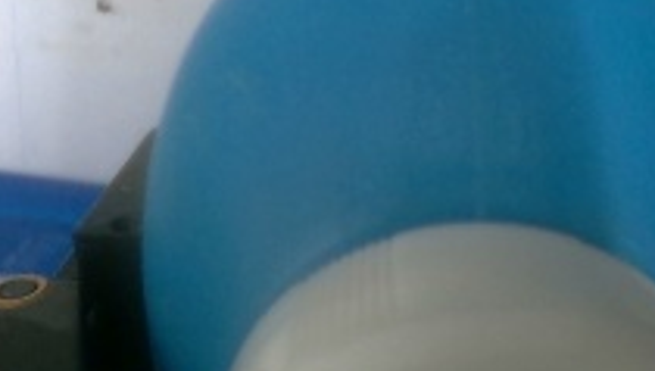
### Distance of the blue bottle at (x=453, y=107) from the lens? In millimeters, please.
77 mm

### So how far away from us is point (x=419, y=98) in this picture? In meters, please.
0.078 m

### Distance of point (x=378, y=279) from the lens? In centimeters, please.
6.8 cm

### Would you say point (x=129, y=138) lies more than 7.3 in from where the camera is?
yes

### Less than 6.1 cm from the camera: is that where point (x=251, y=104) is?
no

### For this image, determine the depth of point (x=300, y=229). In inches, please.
3.1 in

